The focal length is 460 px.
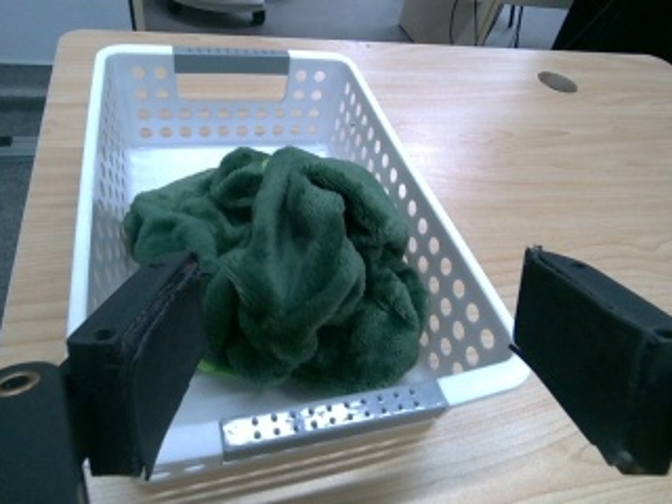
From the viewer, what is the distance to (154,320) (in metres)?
0.073

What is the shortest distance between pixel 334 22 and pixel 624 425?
1.880 metres

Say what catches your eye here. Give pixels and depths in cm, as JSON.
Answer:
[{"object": "white basket", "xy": [393, 391], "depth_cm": 16.5}, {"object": "green towel", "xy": [288, 265], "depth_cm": 19.2}]

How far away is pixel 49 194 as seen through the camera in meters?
0.290

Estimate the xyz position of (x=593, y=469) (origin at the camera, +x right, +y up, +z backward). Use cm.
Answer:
(13.3, -11.3, -24.1)

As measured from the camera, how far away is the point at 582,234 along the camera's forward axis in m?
0.372

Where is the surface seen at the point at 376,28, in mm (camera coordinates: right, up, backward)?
(154, 858, -1754)

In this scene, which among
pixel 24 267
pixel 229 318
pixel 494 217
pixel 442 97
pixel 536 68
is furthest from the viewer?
pixel 536 68

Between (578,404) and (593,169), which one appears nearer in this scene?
(578,404)

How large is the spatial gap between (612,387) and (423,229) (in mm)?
176

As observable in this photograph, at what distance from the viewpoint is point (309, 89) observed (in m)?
0.338

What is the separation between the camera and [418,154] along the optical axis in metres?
0.402

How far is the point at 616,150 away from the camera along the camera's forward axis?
1.561 ft

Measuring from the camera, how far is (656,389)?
2.75 inches

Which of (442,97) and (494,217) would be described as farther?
(442,97)

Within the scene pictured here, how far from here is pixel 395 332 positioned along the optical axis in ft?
0.730

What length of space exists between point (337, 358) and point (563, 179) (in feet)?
0.998

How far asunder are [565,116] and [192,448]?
512mm
